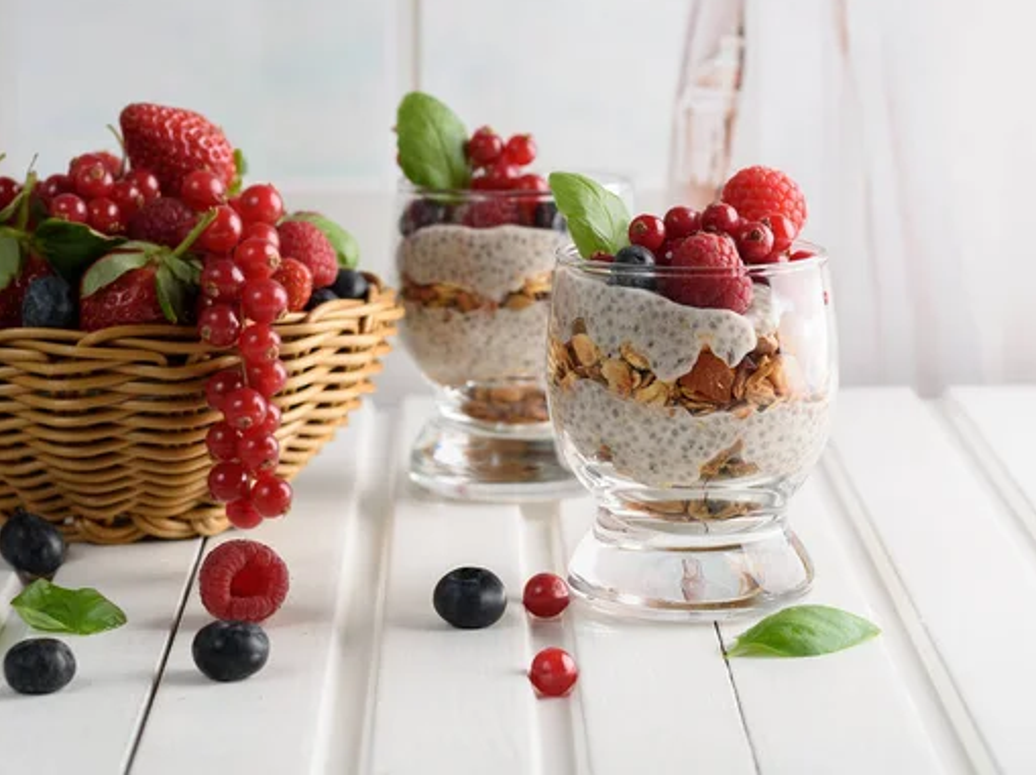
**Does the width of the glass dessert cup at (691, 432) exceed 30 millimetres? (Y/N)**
Y

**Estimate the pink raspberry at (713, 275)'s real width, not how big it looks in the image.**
20 millimetres

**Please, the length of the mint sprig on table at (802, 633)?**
34 millimetres

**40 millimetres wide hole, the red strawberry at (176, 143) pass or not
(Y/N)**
Y

